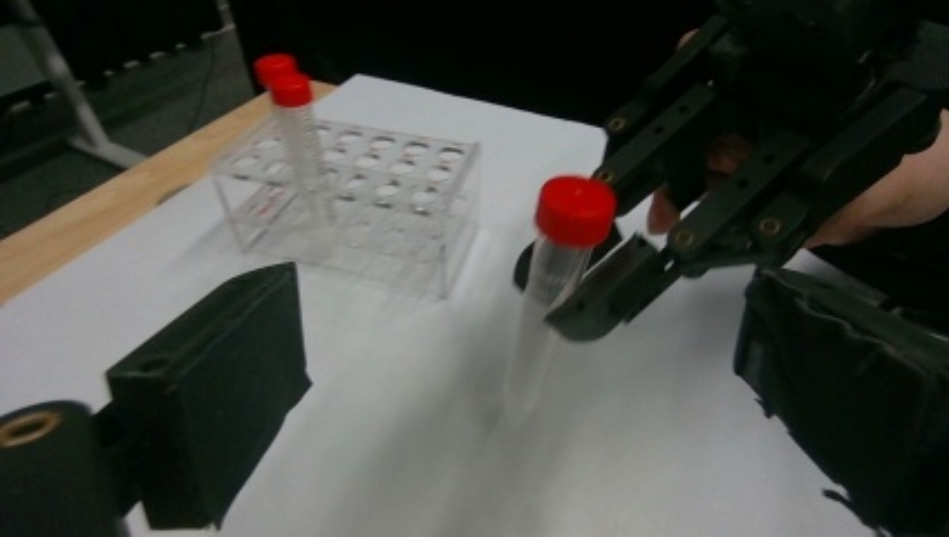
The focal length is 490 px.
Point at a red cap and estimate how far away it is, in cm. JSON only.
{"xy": [574, 215], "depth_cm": 12.8}
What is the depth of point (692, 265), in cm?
14.6
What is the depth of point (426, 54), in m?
1.20
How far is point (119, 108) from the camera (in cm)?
177.3
